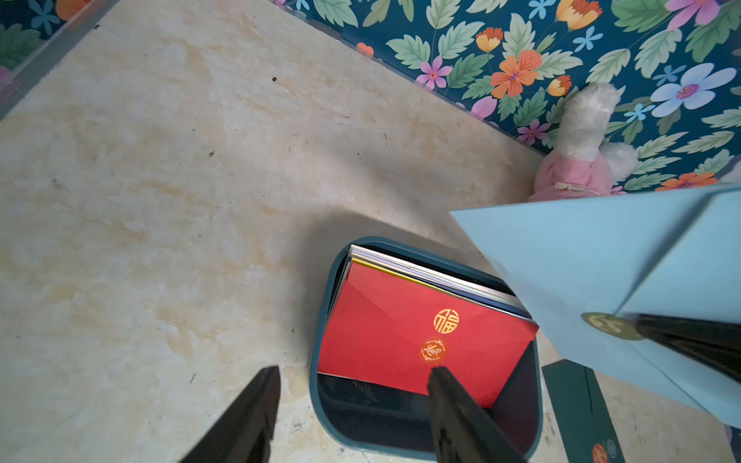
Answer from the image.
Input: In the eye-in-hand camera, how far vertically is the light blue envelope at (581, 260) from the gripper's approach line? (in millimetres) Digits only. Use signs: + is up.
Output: 22
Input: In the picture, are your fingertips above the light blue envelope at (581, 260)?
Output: no
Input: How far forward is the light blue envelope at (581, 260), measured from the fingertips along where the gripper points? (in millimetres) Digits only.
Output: 40
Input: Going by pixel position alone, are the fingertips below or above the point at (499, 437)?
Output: above
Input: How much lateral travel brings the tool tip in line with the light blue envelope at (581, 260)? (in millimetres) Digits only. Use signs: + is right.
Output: 104
